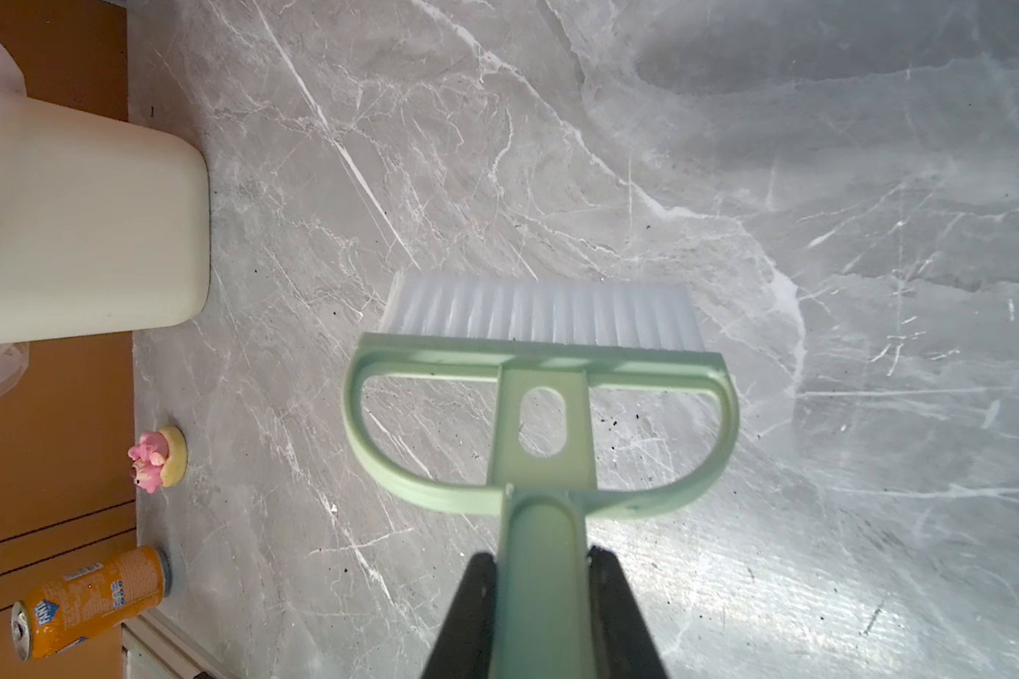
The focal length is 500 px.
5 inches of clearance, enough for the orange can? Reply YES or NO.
YES.
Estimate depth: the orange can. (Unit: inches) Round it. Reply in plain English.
The orange can sits about 21 inches away.
